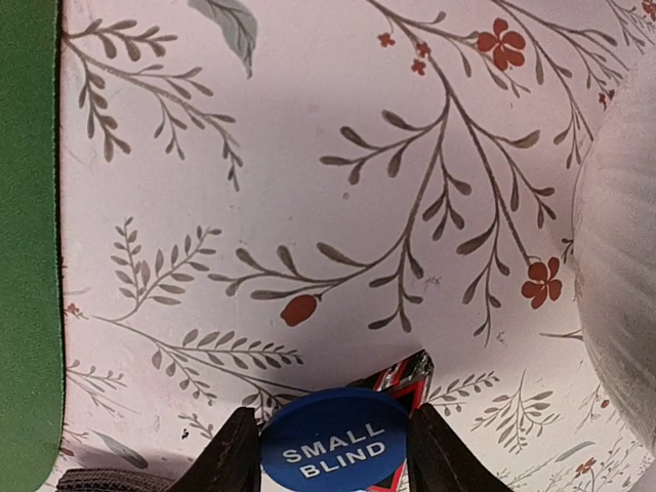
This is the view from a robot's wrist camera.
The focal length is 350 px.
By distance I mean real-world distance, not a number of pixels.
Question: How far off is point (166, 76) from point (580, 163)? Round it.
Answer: around 0.12 m

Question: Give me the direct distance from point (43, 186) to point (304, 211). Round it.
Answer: around 0.08 m

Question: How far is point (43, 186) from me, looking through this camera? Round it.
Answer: around 0.07 m

